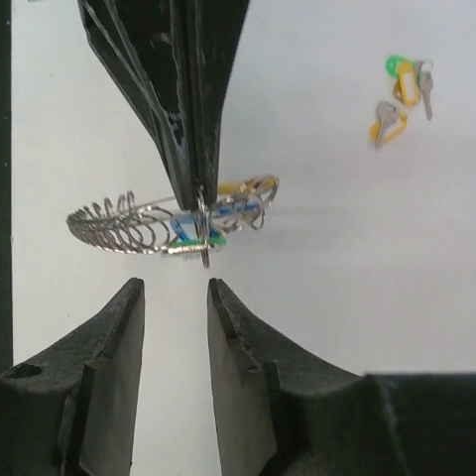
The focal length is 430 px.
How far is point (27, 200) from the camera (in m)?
0.346
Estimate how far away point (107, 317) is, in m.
0.108
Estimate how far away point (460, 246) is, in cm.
48.9
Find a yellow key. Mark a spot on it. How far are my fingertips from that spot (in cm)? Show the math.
Where the fingertips would meet: at (174, 287), depth ~ 14.9 cm
Yellow key: at (406, 69), depth ~ 46.5 cm
Forward = object depth - fingertip depth = 46.5 - 14.9 = 31.6 cm
Right of the fingertips ~ 25.0 cm
Down from the fingertips ~ -20.2 cm
Distance = sqrt(forward**2 + right**2 + down**2) = sqrt(31.6**2 + 25.0**2 + (-20.2)**2) = 45.1 cm
